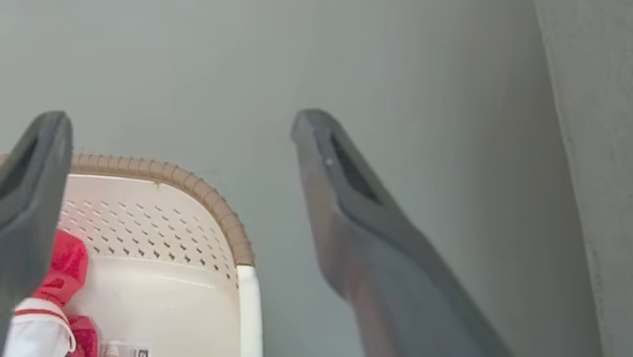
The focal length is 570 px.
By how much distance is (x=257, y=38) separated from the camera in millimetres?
489

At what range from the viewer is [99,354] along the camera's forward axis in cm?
38.9

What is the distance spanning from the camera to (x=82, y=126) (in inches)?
18.32

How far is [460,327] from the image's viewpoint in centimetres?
7.4

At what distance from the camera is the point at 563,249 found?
1.348 ft

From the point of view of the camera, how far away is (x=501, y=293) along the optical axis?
40.3 centimetres

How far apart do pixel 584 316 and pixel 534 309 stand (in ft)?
0.08

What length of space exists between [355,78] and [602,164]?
22.0 centimetres

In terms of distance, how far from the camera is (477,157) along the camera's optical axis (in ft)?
1.44

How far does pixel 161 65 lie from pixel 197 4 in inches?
2.85

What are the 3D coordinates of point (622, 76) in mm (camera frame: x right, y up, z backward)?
(117, 42, -253)

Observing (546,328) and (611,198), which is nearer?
(611,198)

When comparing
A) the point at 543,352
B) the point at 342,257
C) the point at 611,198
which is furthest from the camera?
the point at 543,352

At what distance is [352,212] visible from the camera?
0.286 feet

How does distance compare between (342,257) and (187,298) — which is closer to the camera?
(342,257)

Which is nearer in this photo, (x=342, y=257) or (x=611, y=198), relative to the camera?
(x=342, y=257)

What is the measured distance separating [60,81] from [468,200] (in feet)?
1.16

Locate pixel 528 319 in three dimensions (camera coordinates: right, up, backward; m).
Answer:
(0.122, -0.081, -0.397)

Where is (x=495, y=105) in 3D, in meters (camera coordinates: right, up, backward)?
(0.127, 0.056, -0.453)

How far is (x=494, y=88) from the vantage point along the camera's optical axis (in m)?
0.46

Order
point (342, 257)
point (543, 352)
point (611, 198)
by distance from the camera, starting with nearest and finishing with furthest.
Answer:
point (342, 257), point (611, 198), point (543, 352)

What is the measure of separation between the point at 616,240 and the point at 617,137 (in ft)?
0.14

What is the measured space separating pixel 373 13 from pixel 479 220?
0.612 feet
